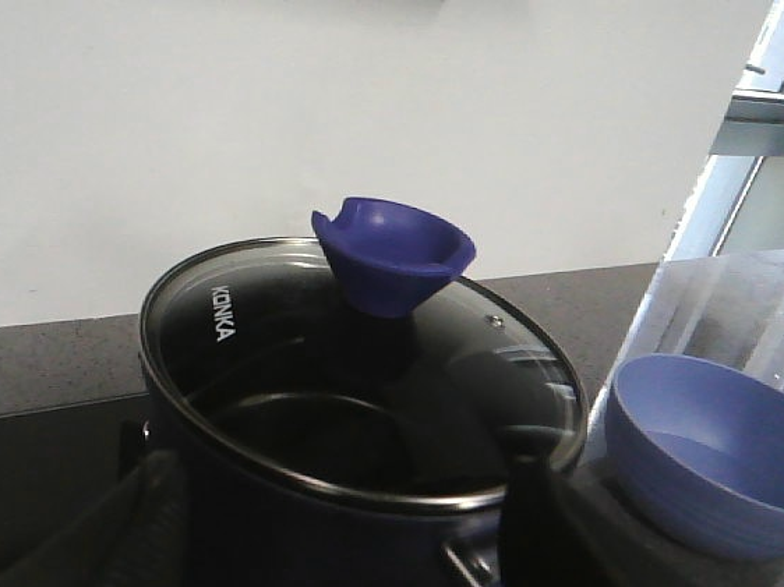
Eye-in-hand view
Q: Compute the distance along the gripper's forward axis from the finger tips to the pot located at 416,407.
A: about 11.3 cm
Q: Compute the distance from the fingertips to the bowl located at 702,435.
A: about 43.5 cm
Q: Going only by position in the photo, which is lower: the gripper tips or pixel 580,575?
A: pixel 580,575
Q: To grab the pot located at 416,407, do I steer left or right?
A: right
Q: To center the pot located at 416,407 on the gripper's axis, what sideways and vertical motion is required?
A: right: 2.5 cm, then down: 4.4 cm
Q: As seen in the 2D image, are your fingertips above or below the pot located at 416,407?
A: below
